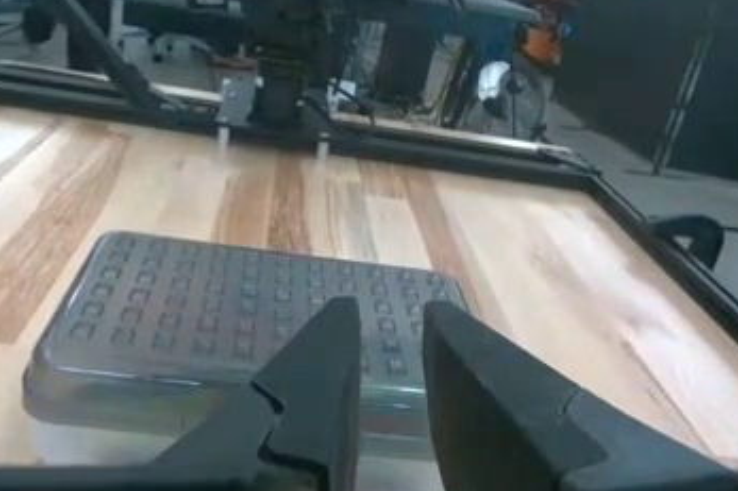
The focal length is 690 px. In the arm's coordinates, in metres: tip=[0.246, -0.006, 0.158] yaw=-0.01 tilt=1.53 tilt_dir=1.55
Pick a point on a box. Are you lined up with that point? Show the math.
Box: pixel (220, 309)
Spot straight below the gripper: below the picture
Offset right in the picture ≈ -0.038 m
Offset up in the picture ≈ 0.190 m
Picture right, in the arm's axes = (cos(yaw), sin(yaw)) = (cos(-0.01), sin(-0.01)) = (1.000, -0.010)
Picture up, in the arm's axes = (-sin(yaw), cos(yaw)) = (0.010, 1.000)
Move = offset right · picture right + offset up · picture up = -0.038 · (1.000, -0.010) + 0.190 · (0.010, 1.000) = (-0.036, 0.190) m
Target = tip + move = (0.246, -0.006) + (-0.036, 0.190) = (0.210, 0.184) m
Distance to move = √((-0.036)² + 0.190²) = 0.193 m
Lined up (within 0.02 m)? 0.193 ≥ 0.02, so no
